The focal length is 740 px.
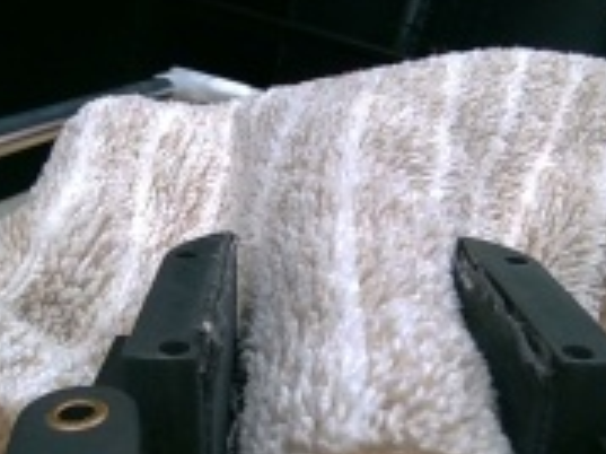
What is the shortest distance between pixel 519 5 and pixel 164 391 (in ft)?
5.92

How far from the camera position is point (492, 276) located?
0.10m

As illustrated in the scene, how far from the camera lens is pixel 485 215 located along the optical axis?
13.2cm

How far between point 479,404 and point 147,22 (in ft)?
4.87

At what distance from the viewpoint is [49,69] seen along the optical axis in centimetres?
143.8

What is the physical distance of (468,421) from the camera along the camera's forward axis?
0.08 metres

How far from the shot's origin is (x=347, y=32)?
163.4cm

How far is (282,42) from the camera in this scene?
1433 millimetres

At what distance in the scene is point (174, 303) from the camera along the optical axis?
87 mm

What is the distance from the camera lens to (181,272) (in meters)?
0.10

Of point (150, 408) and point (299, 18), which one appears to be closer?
point (150, 408)

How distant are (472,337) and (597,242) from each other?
4.4 centimetres

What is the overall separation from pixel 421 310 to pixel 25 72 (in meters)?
1.43

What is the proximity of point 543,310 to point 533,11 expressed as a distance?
5.690ft

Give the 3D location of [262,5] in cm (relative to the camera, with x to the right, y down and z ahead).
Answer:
(-8.1, -43.1, 146.5)

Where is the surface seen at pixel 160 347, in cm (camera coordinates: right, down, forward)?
(-1.5, 1.3, 7.7)

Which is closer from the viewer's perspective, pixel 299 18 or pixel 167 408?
pixel 167 408

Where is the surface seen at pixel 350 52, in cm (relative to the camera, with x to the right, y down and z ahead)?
(8.3, -30.9, 133.8)

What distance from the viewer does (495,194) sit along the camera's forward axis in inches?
5.38
